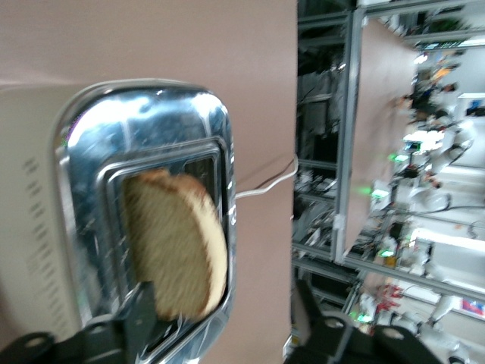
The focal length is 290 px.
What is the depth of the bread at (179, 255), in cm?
20.0
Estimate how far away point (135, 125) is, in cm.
17.5
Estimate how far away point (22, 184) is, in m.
0.18
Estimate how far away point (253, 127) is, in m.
0.62
